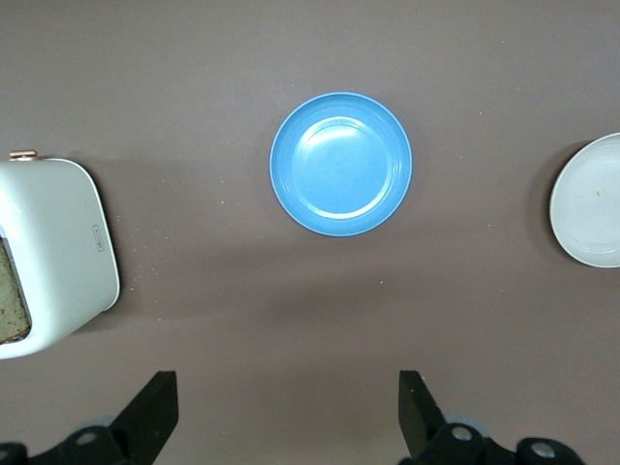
Which side should the gripper move toward to increase its distance from the white toaster? right
Where the blue plate at x=341, y=167 currently is, that's where the white toaster at x=54, y=234 should go; what's the move in the camera's left/right, up/down and forward/back directions? I need it in m. right by 0.341, then up by 0.097, then forward by 0.104
